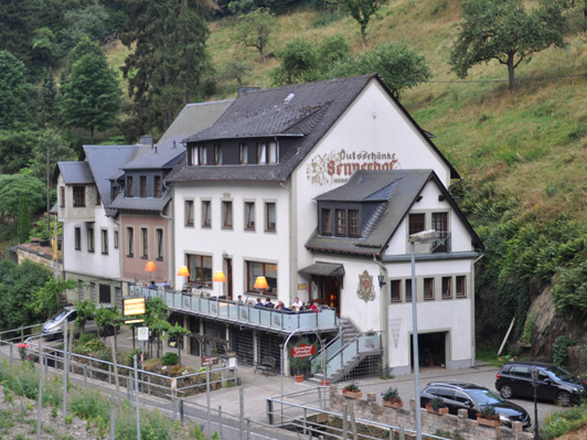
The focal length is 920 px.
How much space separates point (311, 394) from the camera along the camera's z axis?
33.7 m

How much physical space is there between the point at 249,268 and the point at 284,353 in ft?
22.0

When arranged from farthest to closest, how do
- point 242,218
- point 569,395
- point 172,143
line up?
point 172,143 → point 242,218 → point 569,395

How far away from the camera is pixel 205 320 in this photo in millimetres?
42892

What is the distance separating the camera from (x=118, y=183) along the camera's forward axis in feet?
170

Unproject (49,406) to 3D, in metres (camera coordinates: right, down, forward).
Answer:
(-8.25, 6.30, 30.98)

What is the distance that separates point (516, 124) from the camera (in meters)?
54.2

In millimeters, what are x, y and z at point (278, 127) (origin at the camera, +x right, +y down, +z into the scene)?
(-672, -4179, 41495)

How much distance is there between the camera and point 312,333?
36887mm

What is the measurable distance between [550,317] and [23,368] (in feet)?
67.2

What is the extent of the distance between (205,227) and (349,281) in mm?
9717

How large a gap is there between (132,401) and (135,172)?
66.2ft

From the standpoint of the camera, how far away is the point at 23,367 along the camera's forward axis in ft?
119

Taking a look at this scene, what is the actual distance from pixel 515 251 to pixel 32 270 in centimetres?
2891

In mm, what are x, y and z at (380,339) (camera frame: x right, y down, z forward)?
(3413, 4697, 36325)

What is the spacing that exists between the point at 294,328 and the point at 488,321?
9384 millimetres

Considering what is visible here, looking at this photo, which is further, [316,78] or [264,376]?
[316,78]

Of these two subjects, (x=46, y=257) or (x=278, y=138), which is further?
(x=46, y=257)

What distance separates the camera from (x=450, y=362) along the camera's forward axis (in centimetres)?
3758

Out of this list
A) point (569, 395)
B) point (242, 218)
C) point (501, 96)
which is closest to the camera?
point (569, 395)

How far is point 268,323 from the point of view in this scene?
3758cm

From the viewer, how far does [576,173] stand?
44260mm

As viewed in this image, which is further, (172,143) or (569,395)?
(172,143)
